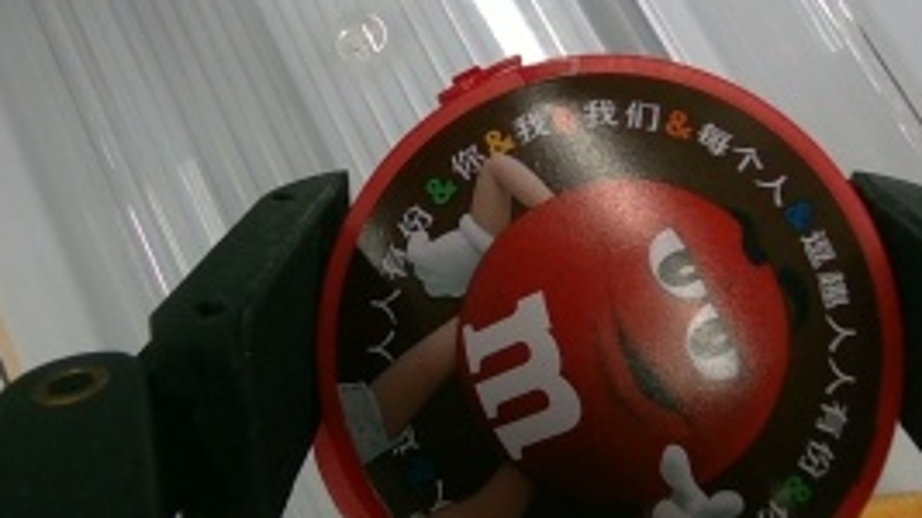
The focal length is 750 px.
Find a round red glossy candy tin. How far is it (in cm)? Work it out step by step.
Position in the image: (612, 326)
Opposite edges: (322, 319), (896, 319)
Size in pixels = 896 - 322 = 574 px
Actual size ≈ 6.1 cm
Distance = focal length · actual size / size in pixels = 750 · 6.1 / 574 = 8.0 cm
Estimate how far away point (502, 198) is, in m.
0.081
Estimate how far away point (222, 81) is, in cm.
20.4
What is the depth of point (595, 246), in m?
0.080
